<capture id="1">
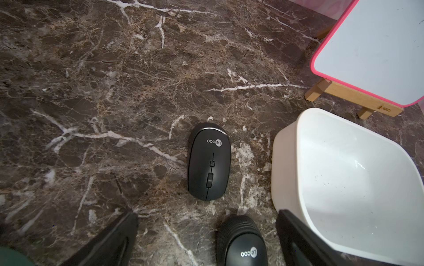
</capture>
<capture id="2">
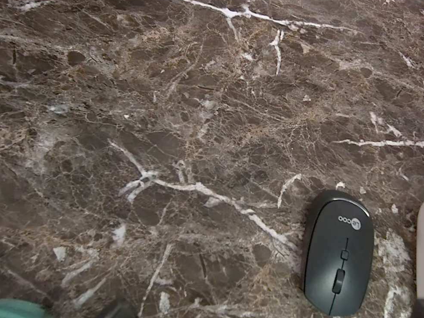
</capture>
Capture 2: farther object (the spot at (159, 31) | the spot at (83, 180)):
the spot at (159, 31)
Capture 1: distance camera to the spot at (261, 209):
21.6 cm
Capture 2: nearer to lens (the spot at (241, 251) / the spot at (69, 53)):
the spot at (241, 251)
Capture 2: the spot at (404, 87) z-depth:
33.4 cm
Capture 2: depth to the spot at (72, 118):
28.8 cm
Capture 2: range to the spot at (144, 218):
25.3 cm
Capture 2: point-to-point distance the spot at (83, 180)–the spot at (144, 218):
5.8 cm
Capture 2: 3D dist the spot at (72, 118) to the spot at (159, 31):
12.8 cm
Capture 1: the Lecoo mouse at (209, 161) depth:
18.6 cm
